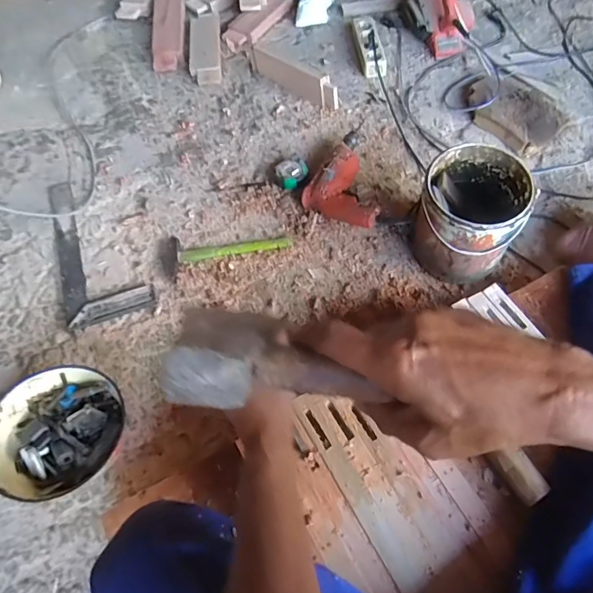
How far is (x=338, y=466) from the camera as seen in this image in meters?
0.556

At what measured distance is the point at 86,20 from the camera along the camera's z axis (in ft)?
4.338

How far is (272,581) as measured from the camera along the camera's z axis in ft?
1.043

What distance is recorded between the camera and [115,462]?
72.8cm

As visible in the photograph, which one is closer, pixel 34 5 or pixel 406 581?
pixel 406 581

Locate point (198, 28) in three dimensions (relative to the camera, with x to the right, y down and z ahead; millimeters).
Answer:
(-243, -707, 1216)

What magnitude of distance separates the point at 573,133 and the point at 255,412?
1018 millimetres

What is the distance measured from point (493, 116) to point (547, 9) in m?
0.518

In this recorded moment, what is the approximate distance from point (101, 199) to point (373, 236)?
0.566 metres

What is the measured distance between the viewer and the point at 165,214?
37.34 inches

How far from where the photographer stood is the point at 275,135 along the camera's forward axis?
1022 millimetres

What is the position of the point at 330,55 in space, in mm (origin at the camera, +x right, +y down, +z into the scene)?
(99, -626, 1143)

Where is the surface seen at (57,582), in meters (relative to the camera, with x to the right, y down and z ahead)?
(-0.321, 0.396, 0.657)

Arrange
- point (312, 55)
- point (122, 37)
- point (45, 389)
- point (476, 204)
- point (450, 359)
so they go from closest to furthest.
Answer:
point (450, 359), point (45, 389), point (476, 204), point (312, 55), point (122, 37)

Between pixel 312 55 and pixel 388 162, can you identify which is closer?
pixel 388 162

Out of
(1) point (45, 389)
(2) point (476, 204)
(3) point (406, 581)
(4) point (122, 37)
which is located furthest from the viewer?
(4) point (122, 37)

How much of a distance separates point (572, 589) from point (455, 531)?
135 mm

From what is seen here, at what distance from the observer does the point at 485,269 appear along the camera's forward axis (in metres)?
0.770

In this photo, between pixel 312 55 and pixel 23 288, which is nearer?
pixel 23 288

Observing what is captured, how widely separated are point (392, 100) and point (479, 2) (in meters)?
0.458

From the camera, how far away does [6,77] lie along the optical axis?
1.221 meters

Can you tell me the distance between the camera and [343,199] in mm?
855

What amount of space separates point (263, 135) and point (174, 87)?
301mm
